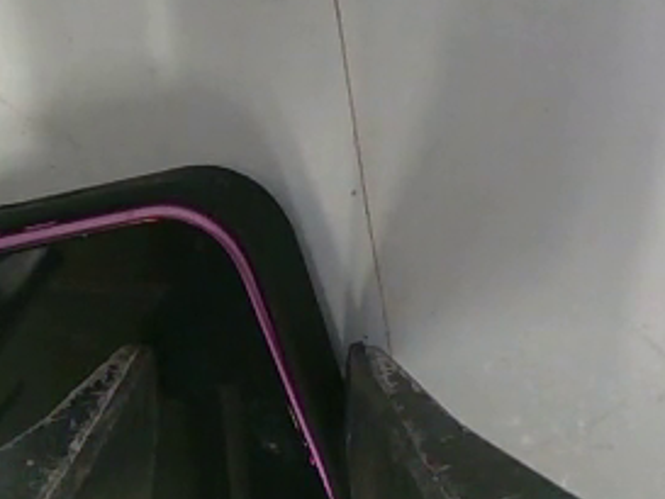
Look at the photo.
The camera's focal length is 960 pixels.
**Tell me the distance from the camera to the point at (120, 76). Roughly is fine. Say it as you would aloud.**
Fourteen centimetres.

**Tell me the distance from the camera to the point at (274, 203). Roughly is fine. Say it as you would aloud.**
Fourteen centimetres.

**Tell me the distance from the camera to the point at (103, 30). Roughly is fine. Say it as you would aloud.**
Fourteen centimetres.

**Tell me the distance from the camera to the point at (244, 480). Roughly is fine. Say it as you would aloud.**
Sixteen centimetres.

